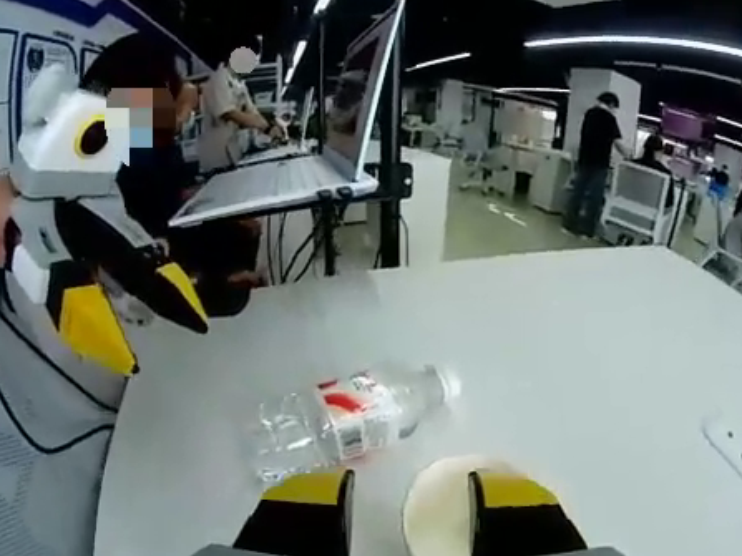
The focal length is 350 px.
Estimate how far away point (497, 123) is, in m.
4.67
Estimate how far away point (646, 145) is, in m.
2.06
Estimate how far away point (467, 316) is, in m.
0.44
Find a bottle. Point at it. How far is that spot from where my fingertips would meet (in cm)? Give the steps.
Where the fingertips would meet: at (434, 462), depth ~ 12.8 cm
Bottle: at (326, 425), depth ~ 22.6 cm
Ahead = object depth - fingertip depth = 22.6 - 12.8 = 9.8 cm
Right of the fingertips ~ -6.5 cm
Down from the fingertips ~ 1.7 cm
Distance = sqrt(ahead**2 + right**2 + down**2) = sqrt(9.8**2 + (-6.5)**2 + 1.7**2) = 11.9 cm
